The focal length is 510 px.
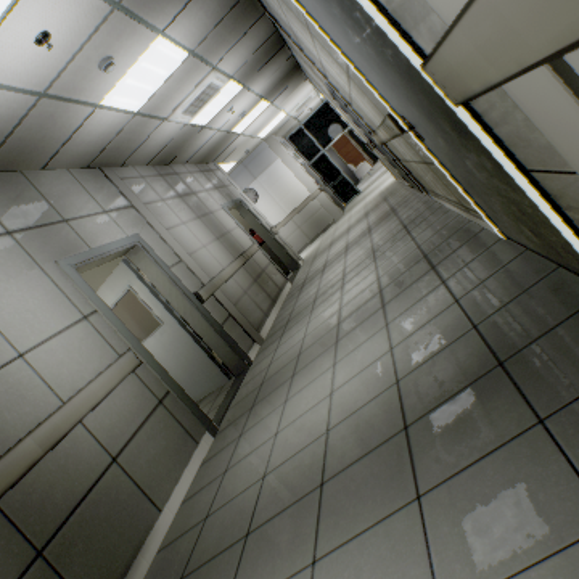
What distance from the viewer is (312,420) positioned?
3341 millimetres

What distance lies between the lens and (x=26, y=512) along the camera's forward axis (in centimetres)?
286

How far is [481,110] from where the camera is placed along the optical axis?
170 cm

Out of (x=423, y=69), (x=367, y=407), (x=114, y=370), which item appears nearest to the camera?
(x=423, y=69)

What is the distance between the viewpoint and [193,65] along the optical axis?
6.27 meters

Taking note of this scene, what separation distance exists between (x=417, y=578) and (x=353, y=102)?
17.8 feet

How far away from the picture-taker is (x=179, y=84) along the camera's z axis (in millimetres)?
6435

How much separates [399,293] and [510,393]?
226cm

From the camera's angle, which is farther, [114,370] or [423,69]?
[114,370]

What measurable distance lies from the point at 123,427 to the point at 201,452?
85cm

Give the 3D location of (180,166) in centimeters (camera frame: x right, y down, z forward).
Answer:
(-219, -246, 998)

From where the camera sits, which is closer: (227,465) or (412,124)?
(412,124)

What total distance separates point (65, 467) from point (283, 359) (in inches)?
101

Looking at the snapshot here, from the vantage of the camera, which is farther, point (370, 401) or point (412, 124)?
point (412, 124)

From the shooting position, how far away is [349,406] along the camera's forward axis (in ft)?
10.2

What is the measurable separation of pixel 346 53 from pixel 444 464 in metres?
2.48

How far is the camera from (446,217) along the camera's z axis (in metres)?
5.34

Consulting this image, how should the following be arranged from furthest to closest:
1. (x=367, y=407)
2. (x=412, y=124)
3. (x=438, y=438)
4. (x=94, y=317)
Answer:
1. (x=94, y=317)
2. (x=412, y=124)
3. (x=367, y=407)
4. (x=438, y=438)

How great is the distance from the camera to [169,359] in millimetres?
6814

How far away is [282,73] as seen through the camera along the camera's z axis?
33.0 ft

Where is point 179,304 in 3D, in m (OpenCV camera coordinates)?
(-1.39, 0.18, 6.30)

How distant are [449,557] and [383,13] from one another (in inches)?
67.7

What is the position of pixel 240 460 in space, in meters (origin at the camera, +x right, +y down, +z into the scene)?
(-0.37, 1.21, 3.72)
